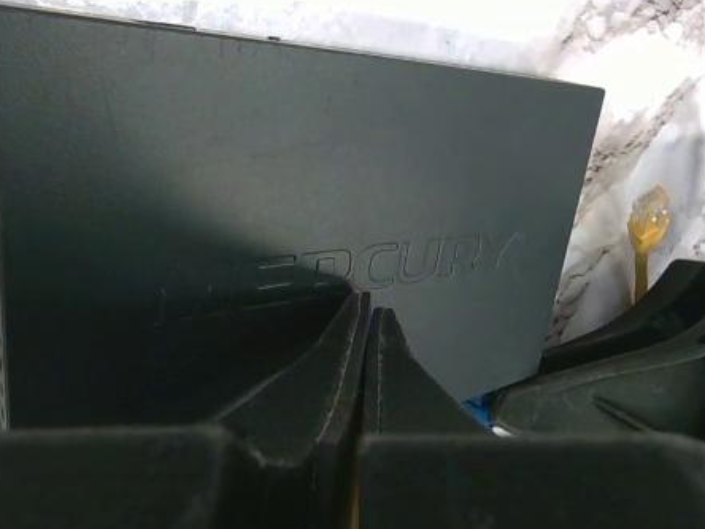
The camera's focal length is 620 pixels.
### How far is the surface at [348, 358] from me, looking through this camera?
approx. 0.102 m

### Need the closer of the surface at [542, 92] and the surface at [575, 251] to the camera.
the surface at [542, 92]

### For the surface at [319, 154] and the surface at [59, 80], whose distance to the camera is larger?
the surface at [319, 154]

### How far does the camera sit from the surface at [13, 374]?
approx. 0.111 m

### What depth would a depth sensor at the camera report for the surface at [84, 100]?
approx. 0.102 m

